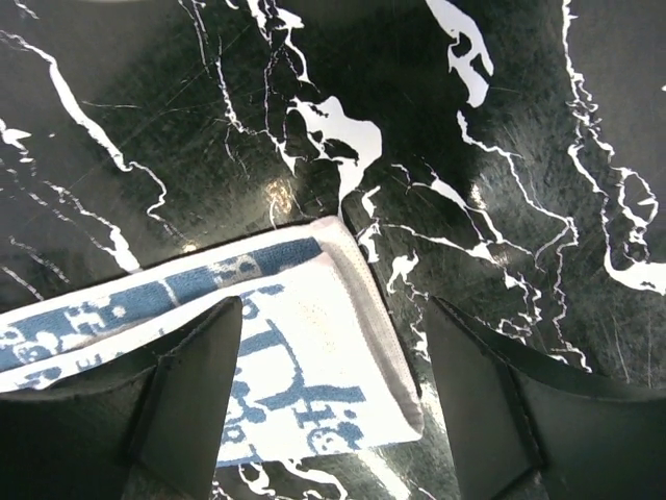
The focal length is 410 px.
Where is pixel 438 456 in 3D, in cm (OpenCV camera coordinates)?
(6.0, 12.0, 24.0)

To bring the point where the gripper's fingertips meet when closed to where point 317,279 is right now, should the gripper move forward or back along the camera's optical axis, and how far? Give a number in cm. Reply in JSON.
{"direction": "forward", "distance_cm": 2.8}

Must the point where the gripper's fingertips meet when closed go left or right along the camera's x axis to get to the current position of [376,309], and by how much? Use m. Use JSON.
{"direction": "right", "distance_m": 0.020}

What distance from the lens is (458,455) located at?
0.111m

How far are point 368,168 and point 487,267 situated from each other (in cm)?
6.8

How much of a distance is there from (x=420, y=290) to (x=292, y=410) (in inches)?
3.99

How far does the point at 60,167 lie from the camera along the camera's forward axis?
184 mm

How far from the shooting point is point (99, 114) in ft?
0.557

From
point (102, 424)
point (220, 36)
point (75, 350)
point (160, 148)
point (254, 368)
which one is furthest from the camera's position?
point (75, 350)

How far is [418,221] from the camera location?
0.172 m

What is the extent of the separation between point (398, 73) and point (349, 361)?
0.421 ft

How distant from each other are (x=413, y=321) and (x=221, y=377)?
10.3cm

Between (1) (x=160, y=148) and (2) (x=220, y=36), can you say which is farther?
(1) (x=160, y=148)

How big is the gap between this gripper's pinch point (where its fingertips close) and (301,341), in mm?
58

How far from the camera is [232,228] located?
0.187 meters

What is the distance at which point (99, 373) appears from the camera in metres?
0.081

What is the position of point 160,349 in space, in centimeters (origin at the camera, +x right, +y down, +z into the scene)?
(-4.1, 2.2, 9.5)

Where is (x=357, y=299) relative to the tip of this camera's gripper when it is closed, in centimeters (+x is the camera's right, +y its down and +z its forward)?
(1.1, 0.1, 3.8)

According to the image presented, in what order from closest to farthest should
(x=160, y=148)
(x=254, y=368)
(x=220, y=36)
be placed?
(x=220, y=36) < (x=160, y=148) < (x=254, y=368)

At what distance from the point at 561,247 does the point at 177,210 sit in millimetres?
169

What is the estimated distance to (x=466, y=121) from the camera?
5.94 inches

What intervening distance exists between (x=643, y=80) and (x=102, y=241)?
0.236 meters

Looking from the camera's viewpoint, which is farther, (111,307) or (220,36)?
(111,307)

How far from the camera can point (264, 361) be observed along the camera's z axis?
0.213 metres

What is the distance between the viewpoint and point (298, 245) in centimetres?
18.3

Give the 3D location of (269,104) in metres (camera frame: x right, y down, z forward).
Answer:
(-0.027, -0.058, 0.158)
